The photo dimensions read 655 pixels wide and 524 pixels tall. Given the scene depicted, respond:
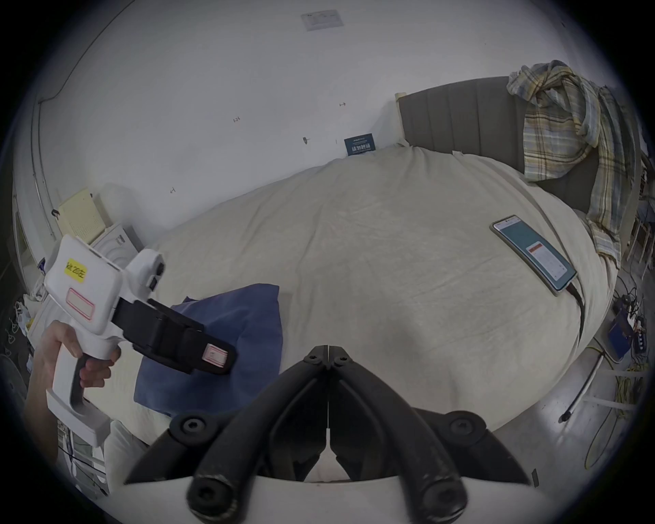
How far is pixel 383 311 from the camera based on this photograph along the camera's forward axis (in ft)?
0.69

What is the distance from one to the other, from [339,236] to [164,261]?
0.68 m

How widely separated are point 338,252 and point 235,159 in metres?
1.08

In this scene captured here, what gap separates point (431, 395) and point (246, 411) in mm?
156

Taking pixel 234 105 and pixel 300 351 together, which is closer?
pixel 300 351

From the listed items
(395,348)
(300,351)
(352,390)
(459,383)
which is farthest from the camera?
(300,351)

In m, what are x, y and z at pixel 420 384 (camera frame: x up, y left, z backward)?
(-0.110, -0.083, -0.138)

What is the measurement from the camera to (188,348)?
0.14 meters

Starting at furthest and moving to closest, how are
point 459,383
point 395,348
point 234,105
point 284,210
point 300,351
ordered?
point 234,105 → point 284,210 → point 300,351 → point 395,348 → point 459,383

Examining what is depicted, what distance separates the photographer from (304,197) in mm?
579

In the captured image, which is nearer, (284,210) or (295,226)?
(295,226)

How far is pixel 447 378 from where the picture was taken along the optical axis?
13.3 centimetres

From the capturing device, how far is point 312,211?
0.46 meters

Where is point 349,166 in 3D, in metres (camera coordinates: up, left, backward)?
(0.404, -0.095, -0.757)

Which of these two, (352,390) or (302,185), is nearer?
(352,390)

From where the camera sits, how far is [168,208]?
108.2 centimetres

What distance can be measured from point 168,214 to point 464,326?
5.531 ft

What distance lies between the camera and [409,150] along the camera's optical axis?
0.75 meters

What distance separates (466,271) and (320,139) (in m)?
1.09

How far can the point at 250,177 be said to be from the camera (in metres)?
1.07

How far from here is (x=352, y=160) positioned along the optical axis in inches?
34.30

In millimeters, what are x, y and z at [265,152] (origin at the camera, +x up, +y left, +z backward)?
(648, 365, -995)

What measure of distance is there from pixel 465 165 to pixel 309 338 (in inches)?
23.71
